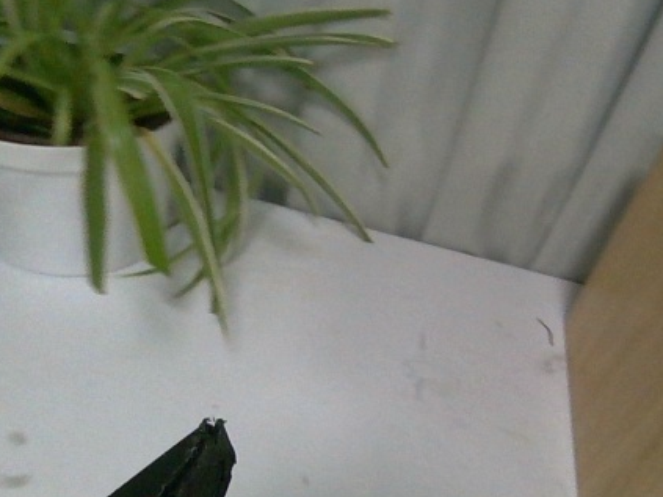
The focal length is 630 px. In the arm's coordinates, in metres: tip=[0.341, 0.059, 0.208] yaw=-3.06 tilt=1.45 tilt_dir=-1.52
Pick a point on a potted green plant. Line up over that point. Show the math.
Potted green plant: pixel (39, 195)
Where the gripper would land: below the image
Gap right in the image ≈ -0.233 m
Gap up in the image ≈ 0.321 m
Image right, in the arm's axes = (cos(yaw), sin(yaw)) = (cos(-3.06), sin(-3.06)) = (-0.997, -0.082)
Image up, in the arm's axes = (-sin(yaw), cos(yaw)) = (0.082, -0.997)
Move = gap right × image right + gap up × image up = -0.233 × (-0.997, -0.082) + 0.321 × (0.082, -0.997) = (0.259, -0.301) m
Target = tip + move = (0.341, 0.059) + (0.259, -0.301) = (0.600, -0.242) m
Length of the move = √(0.259² + (-0.301)²) = 0.397 m
Lined up before moving (within 0.02 m)? 0.397 ≥ 0.02, so no
